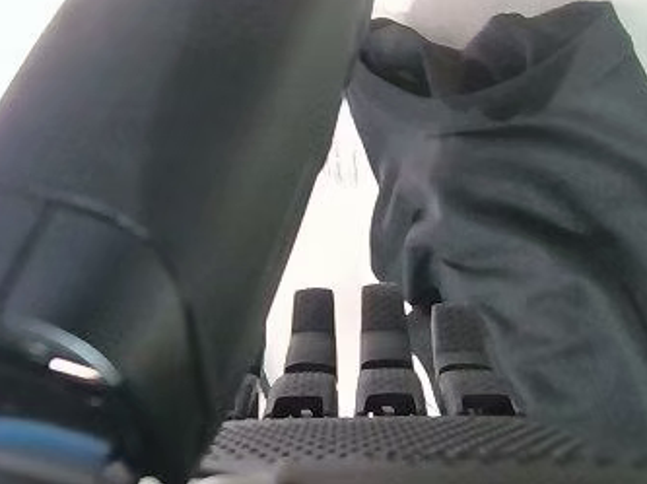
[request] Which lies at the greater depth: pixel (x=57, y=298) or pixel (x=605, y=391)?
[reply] Pixel (x=605, y=391).
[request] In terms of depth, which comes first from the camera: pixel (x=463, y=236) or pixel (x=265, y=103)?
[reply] Pixel (x=265, y=103).
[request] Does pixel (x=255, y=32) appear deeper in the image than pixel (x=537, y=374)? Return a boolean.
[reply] False
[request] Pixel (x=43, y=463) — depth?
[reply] 50 millimetres.
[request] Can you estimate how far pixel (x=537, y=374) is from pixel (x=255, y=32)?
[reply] 267 millimetres.
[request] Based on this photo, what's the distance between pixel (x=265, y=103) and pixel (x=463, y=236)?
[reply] 262 millimetres.
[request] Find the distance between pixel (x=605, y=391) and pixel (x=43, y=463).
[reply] 279 millimetres.
